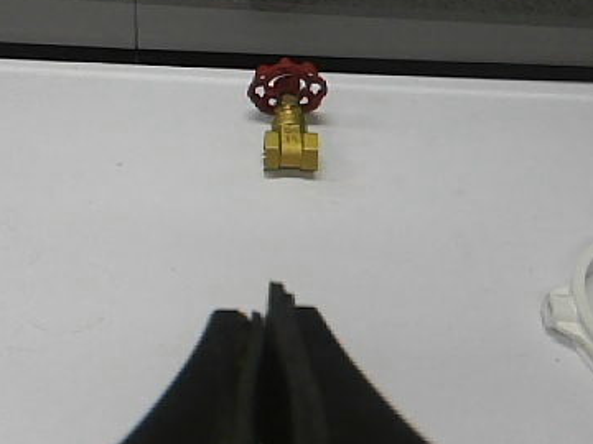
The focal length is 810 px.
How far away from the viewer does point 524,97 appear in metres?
0.594

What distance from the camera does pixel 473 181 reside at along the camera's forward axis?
20.38 inches

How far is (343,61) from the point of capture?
0.600 meters

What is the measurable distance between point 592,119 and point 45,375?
410mm

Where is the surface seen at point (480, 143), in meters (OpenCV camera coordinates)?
(0.123, -0.053, 0.547)

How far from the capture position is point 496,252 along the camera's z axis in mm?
472

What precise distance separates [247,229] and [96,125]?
0.449 ft

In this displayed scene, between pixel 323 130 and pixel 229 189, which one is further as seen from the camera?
pixel 323 130

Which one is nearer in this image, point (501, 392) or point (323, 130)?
point (501, 392)

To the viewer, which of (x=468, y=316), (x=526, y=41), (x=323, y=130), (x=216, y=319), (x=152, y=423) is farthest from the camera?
(x=526, y=41)

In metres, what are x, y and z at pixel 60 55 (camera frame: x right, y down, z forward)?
(-0.174, -0.123, 0.582)

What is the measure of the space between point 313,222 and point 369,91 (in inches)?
5.92

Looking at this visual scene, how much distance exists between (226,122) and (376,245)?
14.4 centimetres

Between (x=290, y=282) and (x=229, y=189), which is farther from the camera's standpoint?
(x=229, y=189)

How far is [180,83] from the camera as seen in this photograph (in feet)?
1.875

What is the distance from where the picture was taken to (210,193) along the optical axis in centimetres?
48.8

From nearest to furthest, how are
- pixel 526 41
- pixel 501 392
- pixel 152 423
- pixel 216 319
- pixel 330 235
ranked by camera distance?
pixel 152 423
pixel 216 319
pixel 501 392
pixel 330 235
pixel 526 41

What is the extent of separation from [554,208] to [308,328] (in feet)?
1.375

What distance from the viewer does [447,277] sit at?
0.454 metres

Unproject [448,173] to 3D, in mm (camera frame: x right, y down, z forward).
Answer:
(98, -31, 523)

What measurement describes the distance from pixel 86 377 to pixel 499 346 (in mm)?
206

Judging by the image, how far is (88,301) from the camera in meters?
0.417

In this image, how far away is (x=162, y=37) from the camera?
576mm
